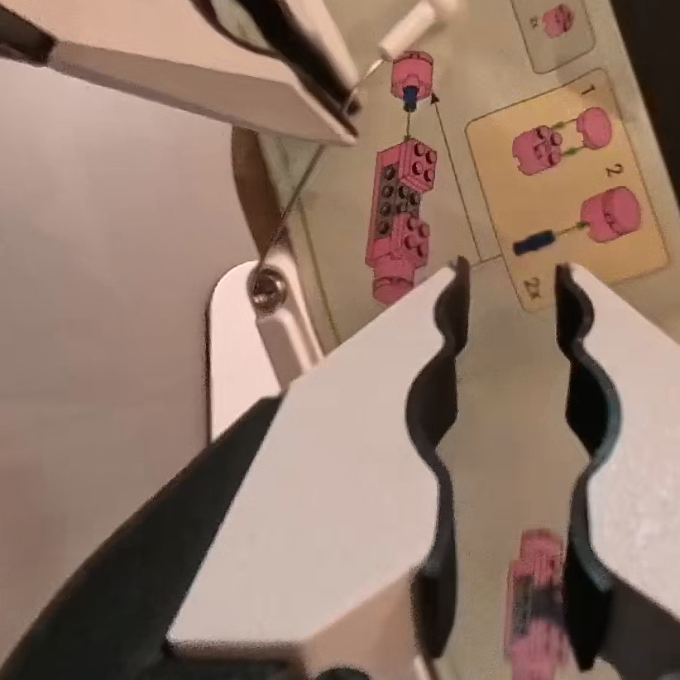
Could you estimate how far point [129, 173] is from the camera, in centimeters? It's roughly 33.7 centimeters from the lens.
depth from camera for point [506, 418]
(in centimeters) Point [506, 418] sits about 17.7 centimeters away.
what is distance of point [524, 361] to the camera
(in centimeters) About 17.2 centimeters from the camera.
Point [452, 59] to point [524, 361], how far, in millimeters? I'd say 83 millimeters.
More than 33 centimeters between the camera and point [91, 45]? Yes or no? No.
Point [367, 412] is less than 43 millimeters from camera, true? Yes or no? No.
